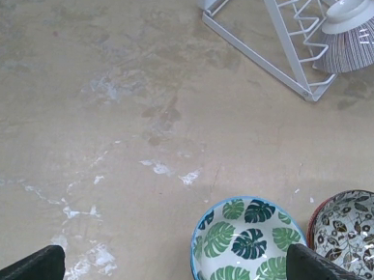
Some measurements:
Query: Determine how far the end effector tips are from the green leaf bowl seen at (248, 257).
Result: 27.6 centimetres
